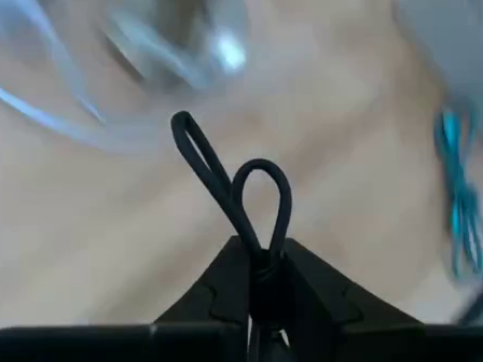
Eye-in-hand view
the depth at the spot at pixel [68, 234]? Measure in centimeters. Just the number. 20.8
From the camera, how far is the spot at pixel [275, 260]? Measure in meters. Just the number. 0.094
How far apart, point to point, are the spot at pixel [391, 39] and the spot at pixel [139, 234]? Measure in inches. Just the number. 10.5
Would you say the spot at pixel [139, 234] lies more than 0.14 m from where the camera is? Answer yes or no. yes
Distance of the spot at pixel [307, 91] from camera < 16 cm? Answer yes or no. no
